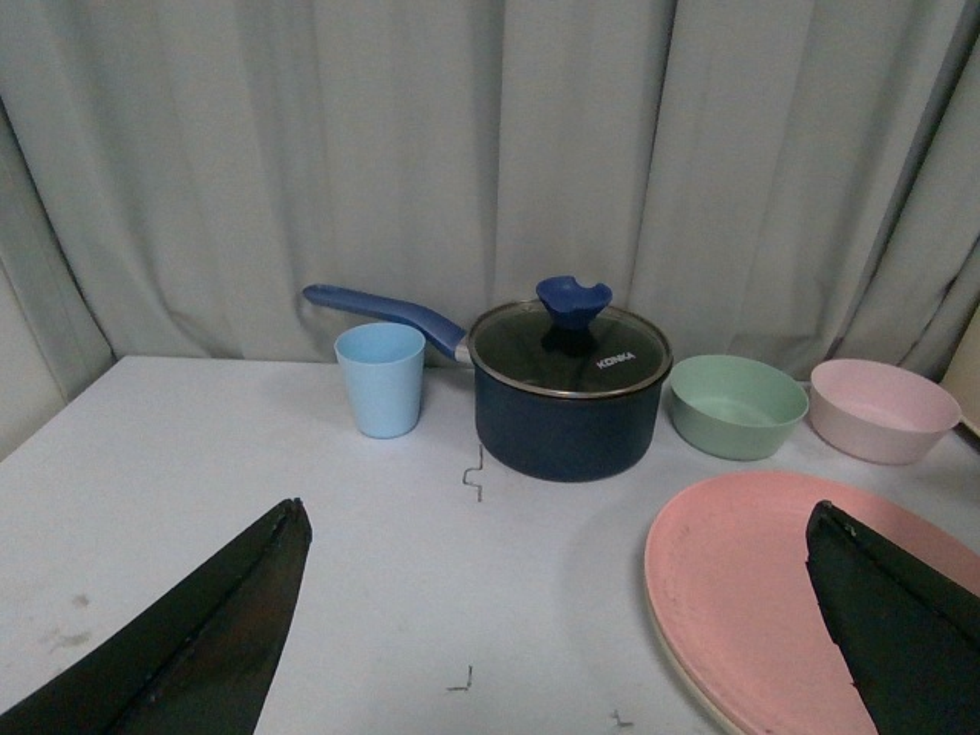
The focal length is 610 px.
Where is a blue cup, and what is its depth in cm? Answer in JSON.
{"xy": [389, 378], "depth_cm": 50.6}
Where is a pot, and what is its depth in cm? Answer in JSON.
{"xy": [536, 414], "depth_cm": 46.6}
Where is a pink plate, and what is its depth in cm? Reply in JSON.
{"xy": [740, 623], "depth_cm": 37.5}
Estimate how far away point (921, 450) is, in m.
0.519
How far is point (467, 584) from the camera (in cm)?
41.0
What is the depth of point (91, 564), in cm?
42.3
